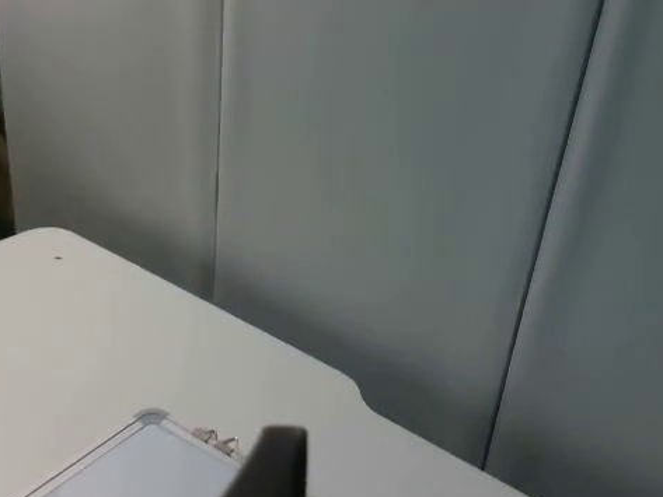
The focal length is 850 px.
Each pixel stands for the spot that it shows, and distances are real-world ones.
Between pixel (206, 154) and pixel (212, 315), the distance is 18.7 centimetres.
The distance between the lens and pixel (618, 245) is 70.1 centimetres.
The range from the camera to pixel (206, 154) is 99.3 centimetres.
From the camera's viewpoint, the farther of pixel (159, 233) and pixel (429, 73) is pixel (159, 233).
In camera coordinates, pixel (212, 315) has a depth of 97.5 centimetres.
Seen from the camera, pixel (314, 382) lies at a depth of 88.8 centimetres.
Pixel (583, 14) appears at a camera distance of 65.3 centimetres.
